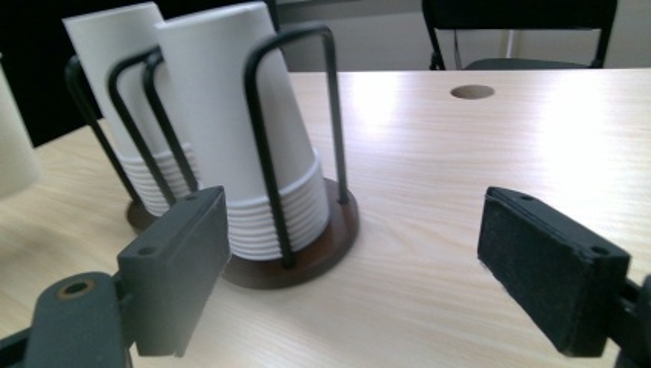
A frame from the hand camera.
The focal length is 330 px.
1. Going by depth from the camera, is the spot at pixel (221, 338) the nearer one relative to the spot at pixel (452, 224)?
Yes.
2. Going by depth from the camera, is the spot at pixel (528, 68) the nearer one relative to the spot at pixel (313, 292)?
No.
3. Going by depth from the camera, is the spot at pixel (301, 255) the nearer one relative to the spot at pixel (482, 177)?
Yes.
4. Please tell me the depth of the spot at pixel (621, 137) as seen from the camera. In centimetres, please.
27.2 cm or so.
